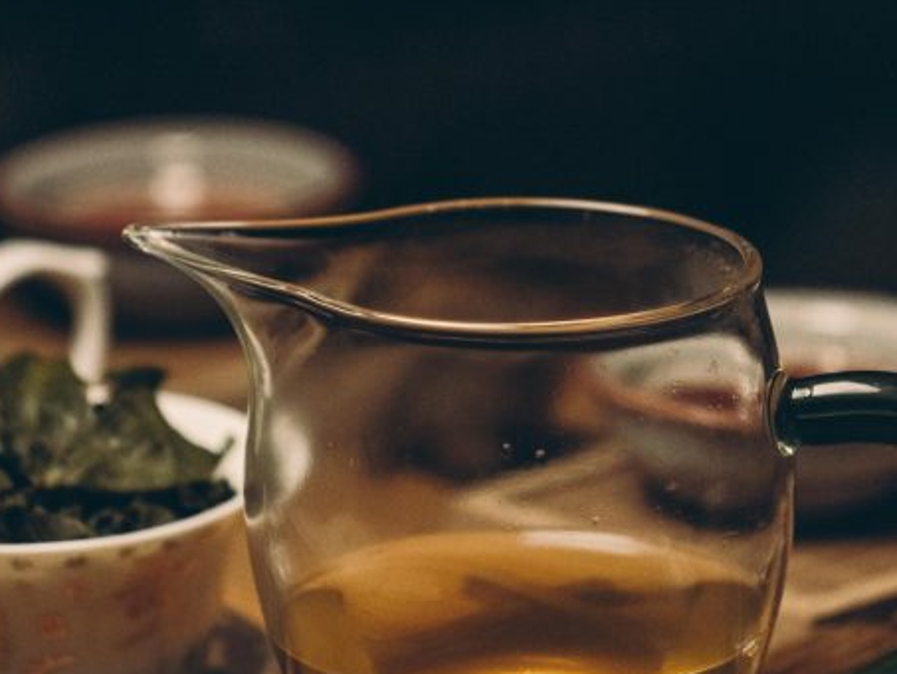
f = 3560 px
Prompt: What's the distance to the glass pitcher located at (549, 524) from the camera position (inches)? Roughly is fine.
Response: 22 in or so.

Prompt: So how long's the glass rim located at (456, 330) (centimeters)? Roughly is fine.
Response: My estimate is 10 cm.

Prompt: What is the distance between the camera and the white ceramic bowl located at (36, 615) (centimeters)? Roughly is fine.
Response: Maybe 59 cm.

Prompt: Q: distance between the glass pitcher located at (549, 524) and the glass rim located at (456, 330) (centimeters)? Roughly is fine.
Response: I get 4 cm.

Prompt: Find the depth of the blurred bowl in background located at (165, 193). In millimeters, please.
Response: About 905 mm from the camera.

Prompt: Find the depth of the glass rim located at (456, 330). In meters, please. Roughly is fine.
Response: 0.53 m, roughly.

